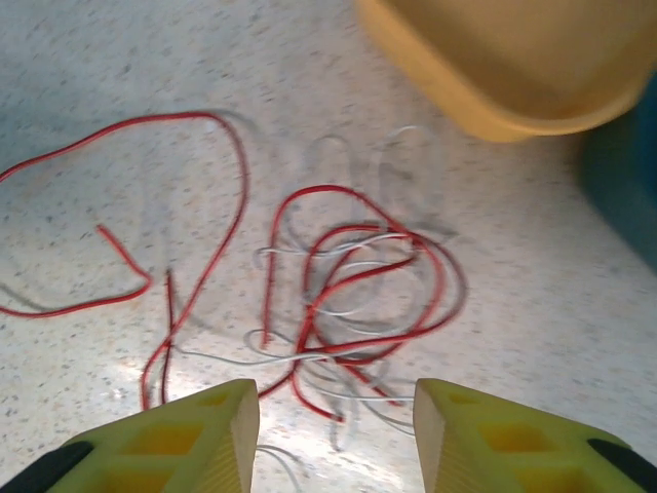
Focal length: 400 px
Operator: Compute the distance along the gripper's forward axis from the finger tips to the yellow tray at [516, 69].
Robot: about 18.4 centimetres
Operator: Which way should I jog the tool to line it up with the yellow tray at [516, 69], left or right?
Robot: right
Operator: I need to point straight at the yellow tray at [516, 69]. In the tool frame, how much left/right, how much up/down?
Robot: right 10.5 centimetres / up 6.4 centimetres
